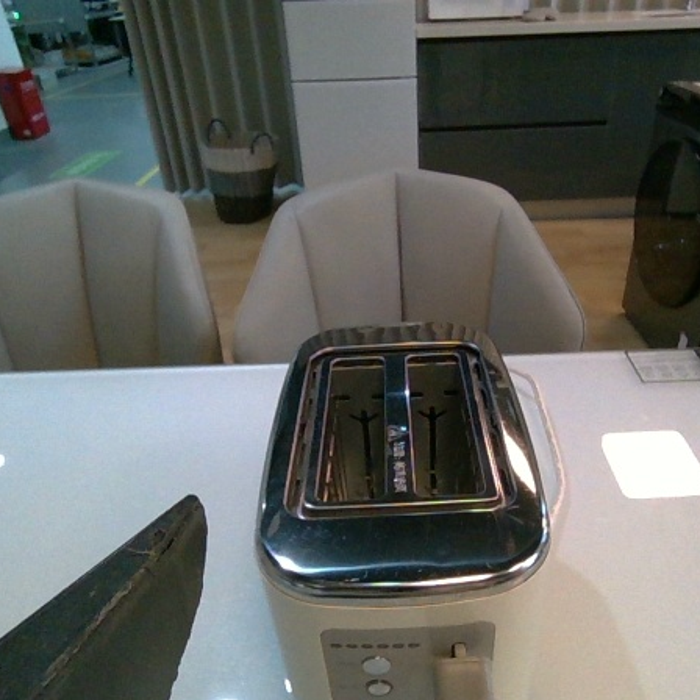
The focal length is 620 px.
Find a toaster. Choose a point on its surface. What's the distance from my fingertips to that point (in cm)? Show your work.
Where the fingertips would meet: at (458, 522), depth ≈ 10.0 cm
Toaster: at (403, 519), depth ≈ 30.7 cm
Ahead = object depth − fingertip depth = 30.7 − 10.0 = 20.7 cm
Right of the fingertips ≈ -1.1 cm
Down from the fingertips ≈ 4.5 cm
Distance = √(ahead² + right² + down²) = √(20.7² + (-1.1)² + 4.5²) = 21.2 cm
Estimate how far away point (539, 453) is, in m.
0.641
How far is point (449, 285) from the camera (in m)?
0.940
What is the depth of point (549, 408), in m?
0.712
